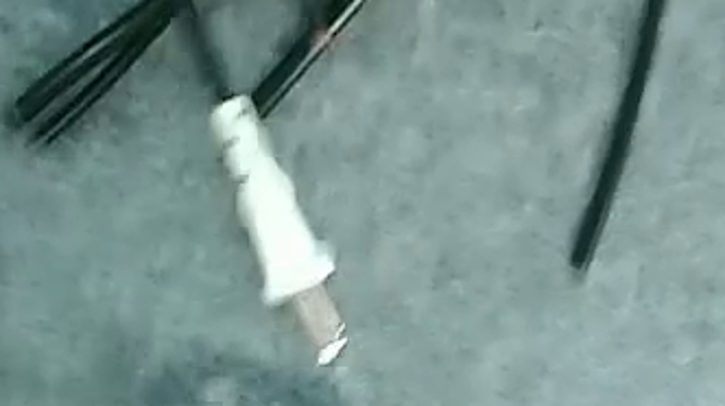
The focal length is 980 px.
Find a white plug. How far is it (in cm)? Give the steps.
Pixel: (298, 263)
Opposite edges: (243, 97), (323, 362)
Apparent span = sqrt((323 - 243)**2 + (362 - 97)**2) = 277 px
True span ~ 5.9 cm
Depth = focal length * true span / apparent span = 980 * 5.9 / 277 = 20.9 cm
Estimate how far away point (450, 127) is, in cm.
20.7
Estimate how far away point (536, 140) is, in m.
0.21
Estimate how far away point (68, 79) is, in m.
0.20
